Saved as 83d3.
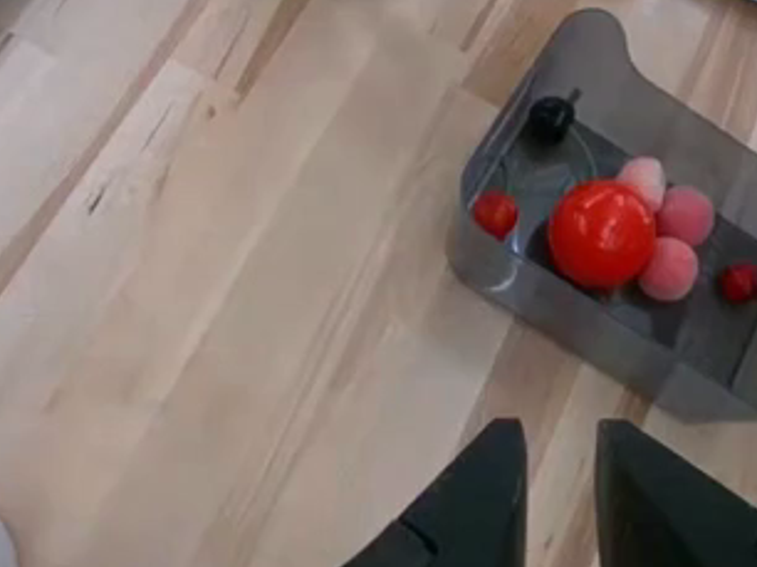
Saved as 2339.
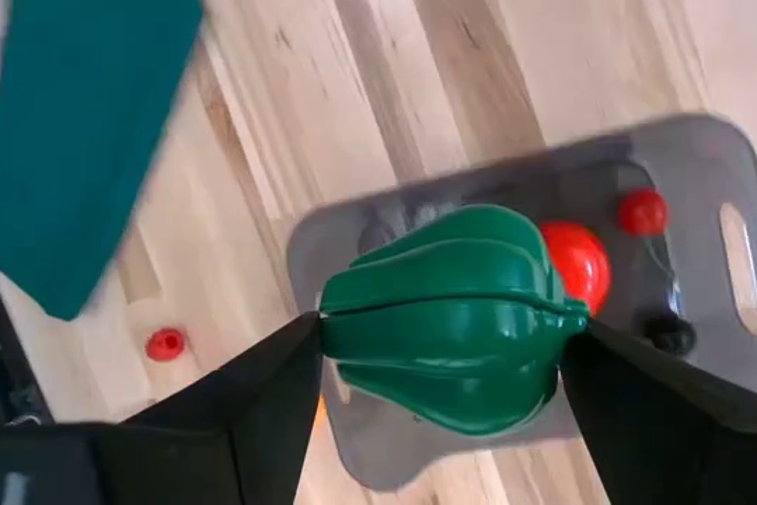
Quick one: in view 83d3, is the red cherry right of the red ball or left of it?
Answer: Right.
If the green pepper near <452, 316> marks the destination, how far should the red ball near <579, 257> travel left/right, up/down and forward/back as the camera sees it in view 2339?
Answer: 3.0 inches left; 0.4 inches down; 5.2 inches back.
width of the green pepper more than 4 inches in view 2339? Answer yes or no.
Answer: No.
